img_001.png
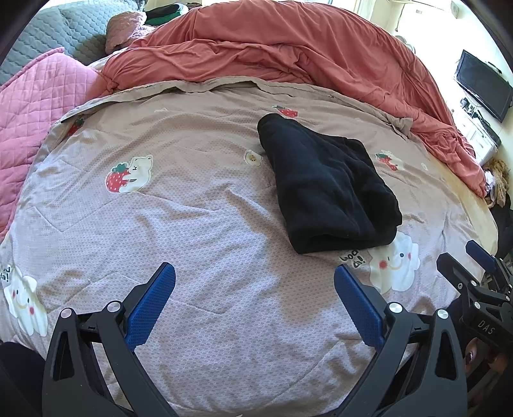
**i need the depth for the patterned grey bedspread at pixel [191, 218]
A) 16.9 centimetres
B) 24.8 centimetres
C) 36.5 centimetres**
B)

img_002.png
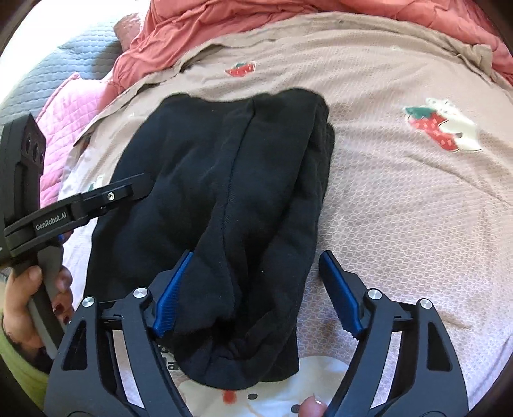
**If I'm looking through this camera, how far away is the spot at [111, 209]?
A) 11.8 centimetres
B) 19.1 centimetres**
A)

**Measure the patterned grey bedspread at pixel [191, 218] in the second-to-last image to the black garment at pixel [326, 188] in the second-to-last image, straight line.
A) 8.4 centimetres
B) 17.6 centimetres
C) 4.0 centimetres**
B)

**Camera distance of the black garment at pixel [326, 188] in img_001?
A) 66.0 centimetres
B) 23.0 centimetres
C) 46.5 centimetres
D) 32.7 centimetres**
B)

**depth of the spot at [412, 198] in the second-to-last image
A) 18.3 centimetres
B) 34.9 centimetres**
B)

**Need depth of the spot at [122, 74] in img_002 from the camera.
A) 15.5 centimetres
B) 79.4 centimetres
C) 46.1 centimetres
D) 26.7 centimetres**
C)

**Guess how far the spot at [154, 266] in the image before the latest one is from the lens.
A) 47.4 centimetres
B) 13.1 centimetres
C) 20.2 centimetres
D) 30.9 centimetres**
C)

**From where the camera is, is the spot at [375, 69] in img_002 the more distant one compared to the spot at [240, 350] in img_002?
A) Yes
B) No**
A)

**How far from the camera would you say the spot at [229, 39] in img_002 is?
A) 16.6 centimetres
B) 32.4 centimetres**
B)

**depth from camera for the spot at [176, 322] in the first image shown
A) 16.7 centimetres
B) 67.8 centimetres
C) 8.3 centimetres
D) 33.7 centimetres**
A)

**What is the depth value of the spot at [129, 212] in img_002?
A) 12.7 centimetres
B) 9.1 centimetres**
A)

